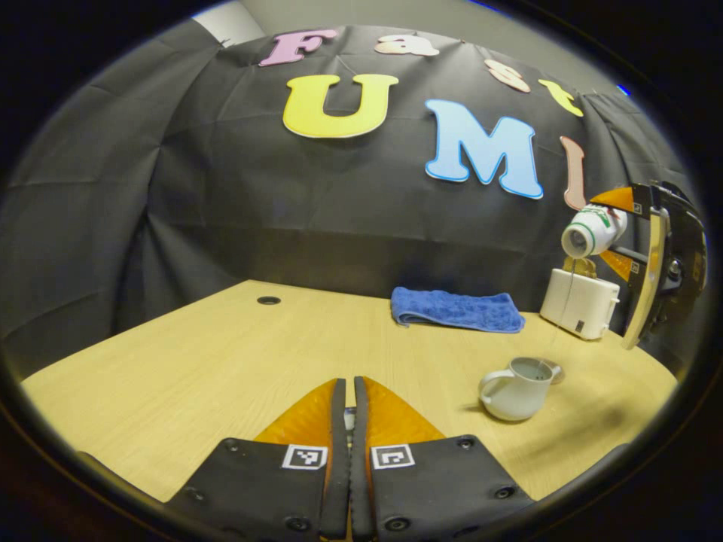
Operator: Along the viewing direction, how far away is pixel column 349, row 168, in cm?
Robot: 60.6
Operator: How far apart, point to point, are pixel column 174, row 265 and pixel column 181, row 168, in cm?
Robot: 35.8
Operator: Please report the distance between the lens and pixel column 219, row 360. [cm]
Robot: 27.4
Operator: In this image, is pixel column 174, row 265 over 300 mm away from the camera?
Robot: Yes
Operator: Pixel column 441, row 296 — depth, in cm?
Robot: 63.9
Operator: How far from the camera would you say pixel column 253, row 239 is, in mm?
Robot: 644
